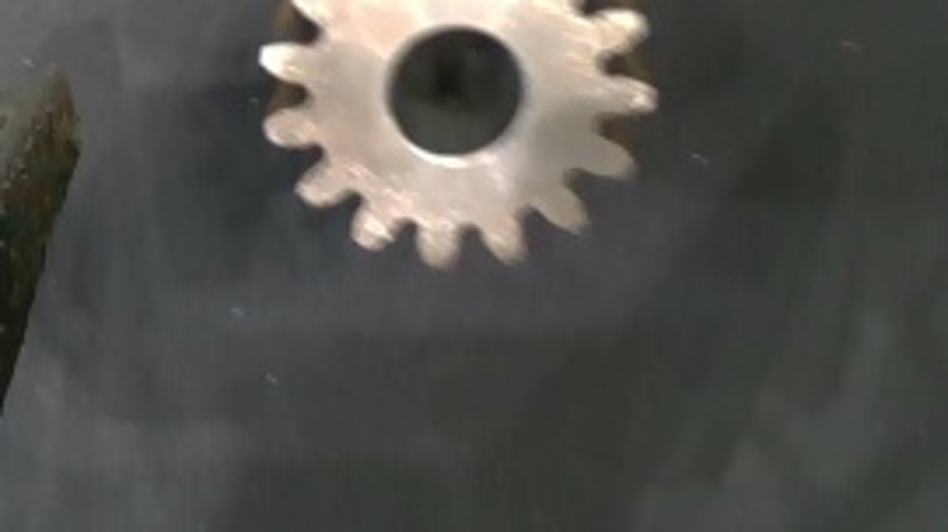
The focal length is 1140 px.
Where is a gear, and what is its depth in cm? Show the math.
Pixel: (453, 8)
Endpoints: (319, 31), (615, 140)
Size in pixels = √((615 − 319)² + (140 − 31)²) = 315 px
Real size ≈ 3.5 cm
Depth = focal length × real size / size in pixels = 1140 × 3.5 / 315 = 12.7 cm
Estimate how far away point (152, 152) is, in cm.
15.2
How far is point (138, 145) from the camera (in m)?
0.151
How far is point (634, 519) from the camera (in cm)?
17.4
